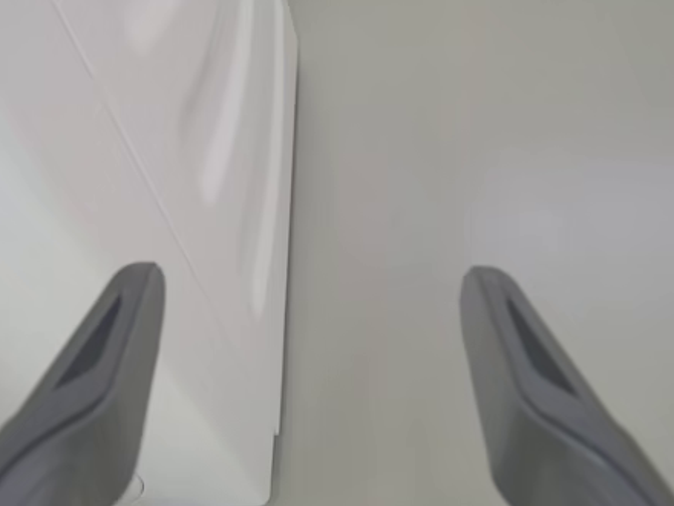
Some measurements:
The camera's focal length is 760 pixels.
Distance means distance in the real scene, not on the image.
distance from the spot at pixel column 543, row 72 to the spot at pixel column 605, row 220 - 6.6 inches
distance from the spot at pixel column 183, row 499 to the spot at pixel column 278, row 315 - 5.1 inches
distance from the spot at pixel column 388, row 335 to the spot at pixel column 539, row 408 - 16.4 inches
measured depth of the spot at pixel column 278, row 315 - 18.8 inches
camera depth of the spot at pixel column 539, row 408 - 3.2 inches
